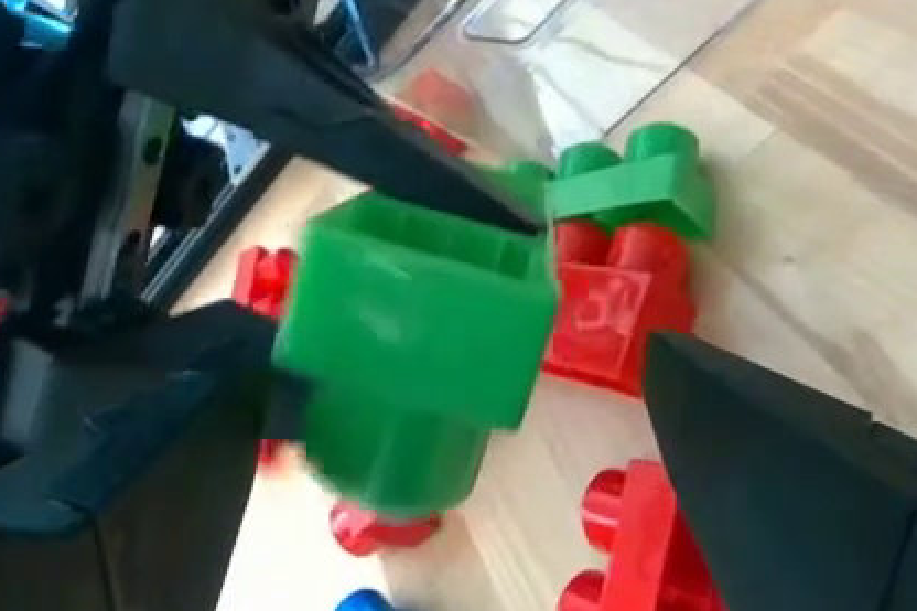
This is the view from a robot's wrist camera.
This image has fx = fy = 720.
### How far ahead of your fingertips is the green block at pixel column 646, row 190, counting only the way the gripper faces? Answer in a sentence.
Along where the gripper points, the separation between its tips and the green block at pixel column 646, row 190 is 14.7 centimeters.

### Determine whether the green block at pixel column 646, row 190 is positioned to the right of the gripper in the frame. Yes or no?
yes

